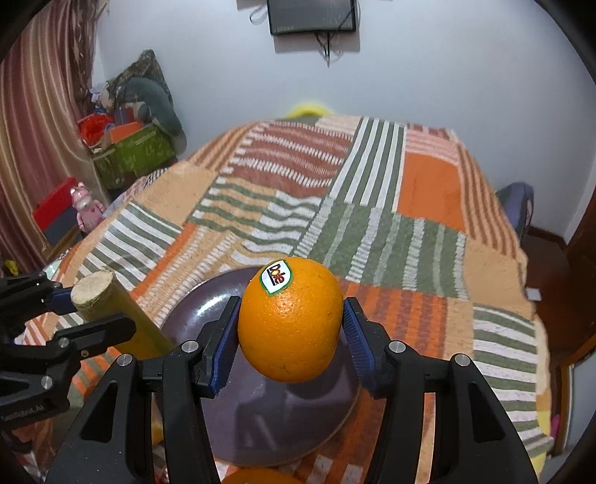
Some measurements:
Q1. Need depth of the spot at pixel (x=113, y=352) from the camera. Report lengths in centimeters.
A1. 19.1 centimeters or so.

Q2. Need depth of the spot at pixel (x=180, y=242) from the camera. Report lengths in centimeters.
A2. 32.0 centimeters or so.

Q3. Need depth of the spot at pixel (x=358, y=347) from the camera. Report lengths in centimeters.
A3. 8.5 centimeters or so.

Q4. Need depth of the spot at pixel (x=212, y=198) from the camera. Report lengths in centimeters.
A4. 35.7 centimeters or so.

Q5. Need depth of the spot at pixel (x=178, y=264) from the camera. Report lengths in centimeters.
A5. 29.1 centimeters or so.

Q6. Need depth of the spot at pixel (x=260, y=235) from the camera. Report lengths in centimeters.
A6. 31.5 centimeters or so.

